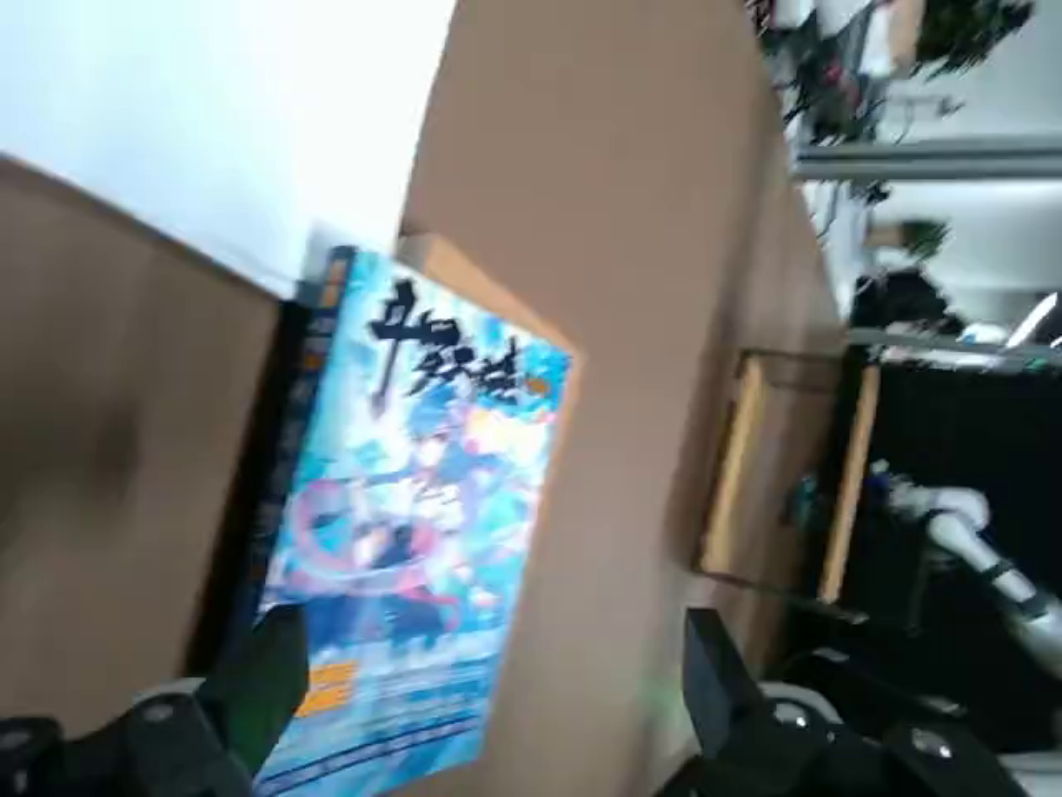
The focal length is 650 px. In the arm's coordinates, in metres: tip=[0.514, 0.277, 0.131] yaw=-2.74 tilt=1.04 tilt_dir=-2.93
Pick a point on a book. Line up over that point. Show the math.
Book: pixel (414, 548)
Going straight down, the gripper lands at: (199, 502)
Gap right in the image ≈ 0.066 m
Gap up in the image ≈ -0.039 m
Image right, in the arm's axes = (cos(yaw), sin(yaw)) = (cos(-2.74), sin(-2.74)) = (-0.920, -0.391)
Image up, in the arm's axes = (-sin(yaw), cos(yaw)) = (0.391, -0.920)
Move = gap right × image right + gap up × image up = 0.066 × (-0.920, -0.391) + (-0.039) × (0.391, -0.920) = (-0.076, 0.010) m
New position = tip + move = (0.514, 0.277) + (-0.076, 0.010) = (0.438, 0.287) m
Length of the move = √((-0.076)² + 0.010²) = 0.077 m
Lined up before the move (within 0.02 m)? 0.077 ≥ 0.02, so no
